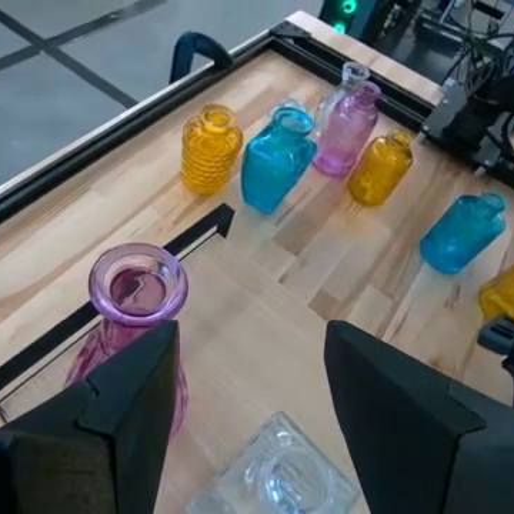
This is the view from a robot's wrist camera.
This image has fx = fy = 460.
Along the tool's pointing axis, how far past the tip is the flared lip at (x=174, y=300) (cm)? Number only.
5.3
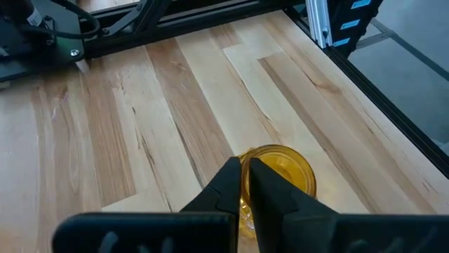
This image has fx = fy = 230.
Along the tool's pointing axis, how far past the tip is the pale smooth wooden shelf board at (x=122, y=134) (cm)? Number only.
13.0
